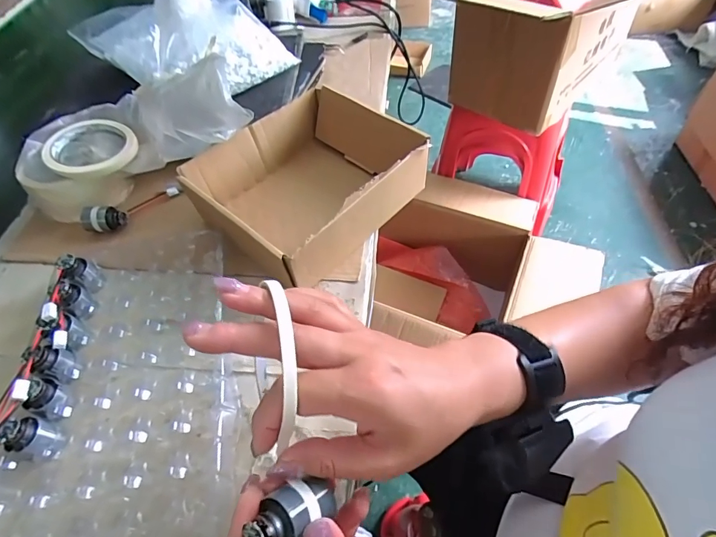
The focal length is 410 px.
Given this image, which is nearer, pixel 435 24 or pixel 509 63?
pixel 509 63

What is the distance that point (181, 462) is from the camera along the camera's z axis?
1.040 feet

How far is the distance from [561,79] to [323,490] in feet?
2.844

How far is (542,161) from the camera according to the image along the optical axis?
1.024m

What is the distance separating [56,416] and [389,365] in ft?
0.990

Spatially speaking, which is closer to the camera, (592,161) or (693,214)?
(693,214)

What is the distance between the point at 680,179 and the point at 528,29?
3.303 feet

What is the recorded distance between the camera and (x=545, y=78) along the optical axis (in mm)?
965

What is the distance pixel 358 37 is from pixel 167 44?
0.326 meters

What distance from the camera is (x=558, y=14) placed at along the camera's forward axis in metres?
0.655

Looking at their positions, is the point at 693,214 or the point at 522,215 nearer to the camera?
the point at 522,215

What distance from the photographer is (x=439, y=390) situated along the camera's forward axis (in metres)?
0.223

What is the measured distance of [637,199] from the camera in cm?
135.8

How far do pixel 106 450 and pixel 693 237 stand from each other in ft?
5.237

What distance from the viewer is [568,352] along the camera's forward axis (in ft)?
0.957

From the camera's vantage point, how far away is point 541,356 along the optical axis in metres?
0.263

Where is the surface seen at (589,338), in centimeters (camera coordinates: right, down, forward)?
(16.8, 5.1, 29.6)

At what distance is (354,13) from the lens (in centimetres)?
74.0

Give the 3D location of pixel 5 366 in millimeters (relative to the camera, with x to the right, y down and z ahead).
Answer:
(-335, 94, 389)

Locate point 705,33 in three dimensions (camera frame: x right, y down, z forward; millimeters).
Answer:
(1490, -1008, 1753)

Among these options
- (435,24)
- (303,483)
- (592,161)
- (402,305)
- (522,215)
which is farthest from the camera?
(435,24)

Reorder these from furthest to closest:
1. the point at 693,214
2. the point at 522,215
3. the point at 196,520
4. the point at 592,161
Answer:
the point at 592,161 → the point at 693,214 → the point at 522,215 → the point at 196,520
